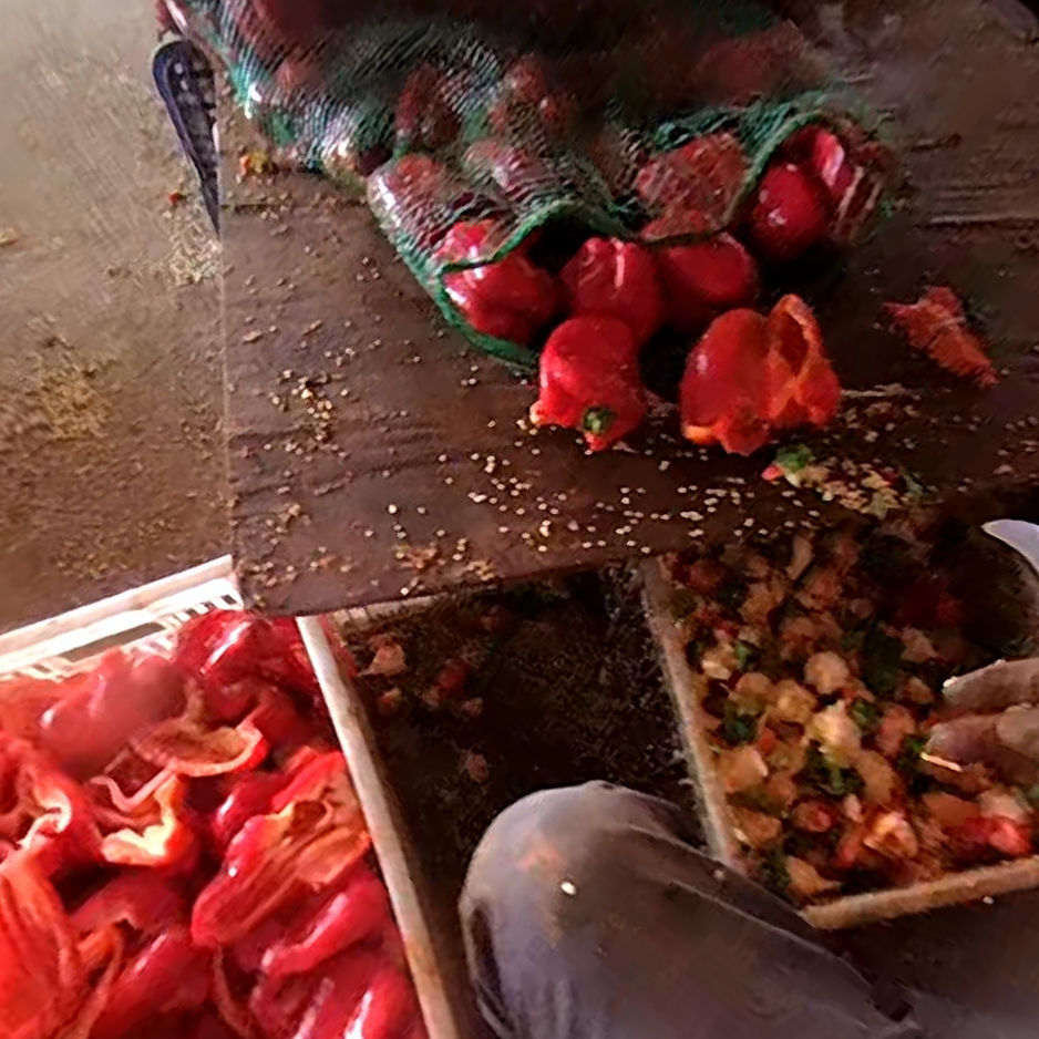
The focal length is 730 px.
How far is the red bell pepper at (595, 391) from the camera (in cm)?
60.3
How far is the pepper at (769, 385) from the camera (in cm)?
61.4
